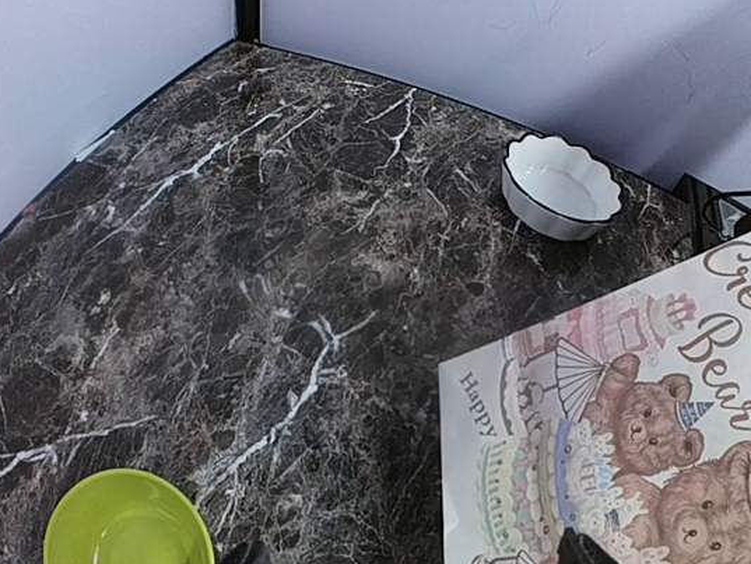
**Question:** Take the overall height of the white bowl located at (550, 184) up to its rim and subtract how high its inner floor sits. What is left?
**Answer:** Around 3 cm.

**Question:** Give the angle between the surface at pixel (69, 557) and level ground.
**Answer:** Around 62°.

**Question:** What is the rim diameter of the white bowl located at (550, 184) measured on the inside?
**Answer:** Around 13 cm.

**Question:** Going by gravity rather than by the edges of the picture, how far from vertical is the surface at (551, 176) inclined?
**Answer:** Around 72°.

